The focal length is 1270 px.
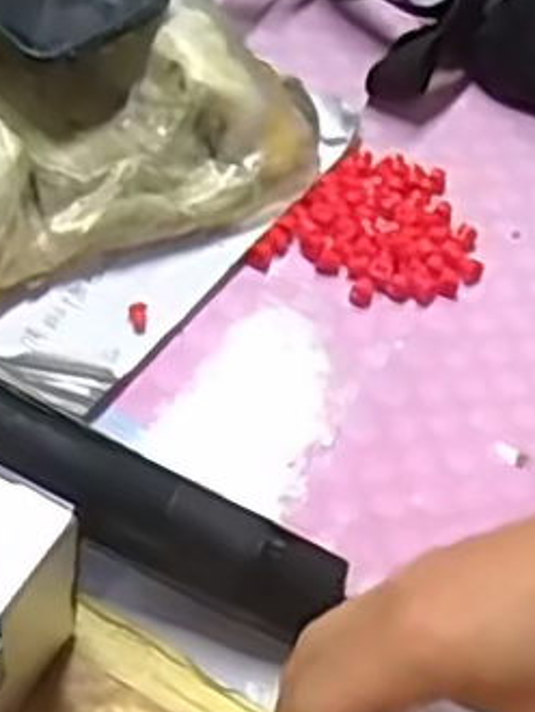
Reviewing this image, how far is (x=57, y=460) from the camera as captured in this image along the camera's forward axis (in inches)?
15.87

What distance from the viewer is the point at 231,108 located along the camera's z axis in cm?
53.8

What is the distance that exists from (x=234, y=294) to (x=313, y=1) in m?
0.212

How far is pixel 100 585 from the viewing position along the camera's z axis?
1.407ft

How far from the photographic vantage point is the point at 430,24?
0.637 meters

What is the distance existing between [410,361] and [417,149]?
13.0cm

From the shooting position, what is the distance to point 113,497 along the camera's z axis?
405 mm

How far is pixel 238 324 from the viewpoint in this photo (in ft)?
1.682

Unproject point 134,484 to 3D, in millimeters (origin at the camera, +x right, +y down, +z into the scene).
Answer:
(-43, 42, 408)

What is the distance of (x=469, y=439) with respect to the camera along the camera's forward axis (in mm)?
488

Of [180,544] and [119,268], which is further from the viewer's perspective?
[119,268]

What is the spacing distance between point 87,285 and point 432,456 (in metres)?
0.150

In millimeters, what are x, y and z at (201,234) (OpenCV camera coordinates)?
(-27, -49, 526)

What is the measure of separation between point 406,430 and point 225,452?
7.0 cm

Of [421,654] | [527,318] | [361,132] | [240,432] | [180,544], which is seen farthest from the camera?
[361,132]

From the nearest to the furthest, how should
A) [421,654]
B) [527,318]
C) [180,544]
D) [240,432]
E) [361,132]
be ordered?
1. [421,654]
2. [180,544]
3. [240,432]
4. [527,318]
5. [361,132]

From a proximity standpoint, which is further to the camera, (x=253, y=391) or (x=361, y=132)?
(x=361, y=132)

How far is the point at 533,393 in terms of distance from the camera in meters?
0.505

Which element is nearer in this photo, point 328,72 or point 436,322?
point 436,322

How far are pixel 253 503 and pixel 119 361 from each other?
79 millimetres

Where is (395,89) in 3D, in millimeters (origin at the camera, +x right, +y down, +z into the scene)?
(61, -126, 626)

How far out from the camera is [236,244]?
53.0 cm

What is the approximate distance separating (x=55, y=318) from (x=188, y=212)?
2.93 inches
